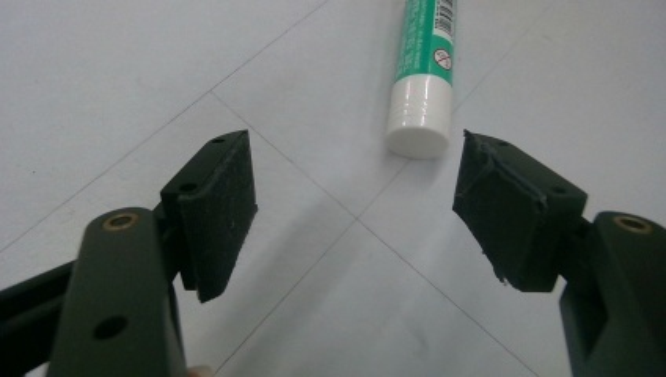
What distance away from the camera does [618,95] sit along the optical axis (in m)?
0.167

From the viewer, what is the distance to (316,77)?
16.7 centimetres

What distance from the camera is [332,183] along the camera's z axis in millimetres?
147

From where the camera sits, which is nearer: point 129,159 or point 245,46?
point 129,159

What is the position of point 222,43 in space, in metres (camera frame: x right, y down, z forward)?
(-0.056, -0.074, 0.173)

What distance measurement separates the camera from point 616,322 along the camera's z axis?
5.6cm

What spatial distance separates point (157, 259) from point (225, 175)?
2.9 cm

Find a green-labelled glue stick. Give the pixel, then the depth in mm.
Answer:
(420, 71), 139 mm

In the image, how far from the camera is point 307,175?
148 mm

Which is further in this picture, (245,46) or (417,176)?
(245,46)

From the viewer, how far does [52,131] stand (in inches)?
5.98

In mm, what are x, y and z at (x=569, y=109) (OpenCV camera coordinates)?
(114, -38, 163)

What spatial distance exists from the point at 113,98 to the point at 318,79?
0.097 m

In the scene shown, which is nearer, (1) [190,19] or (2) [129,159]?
(2) [129,159]

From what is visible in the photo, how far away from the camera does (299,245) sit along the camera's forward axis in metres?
0.136

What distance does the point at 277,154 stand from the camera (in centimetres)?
15.1

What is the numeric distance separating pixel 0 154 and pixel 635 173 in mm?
280
